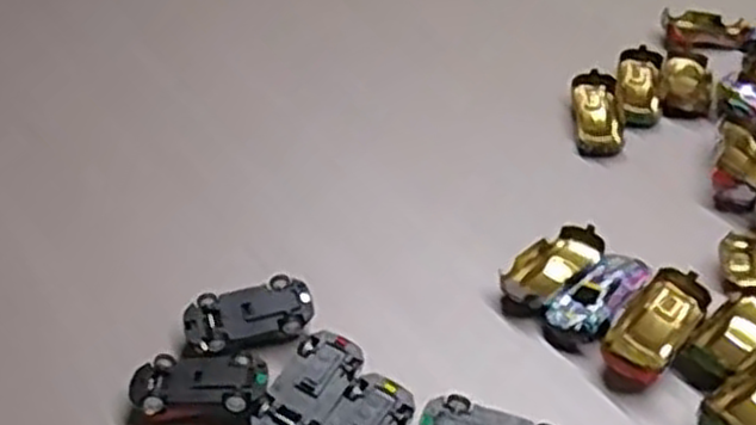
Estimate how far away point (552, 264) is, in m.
0.450
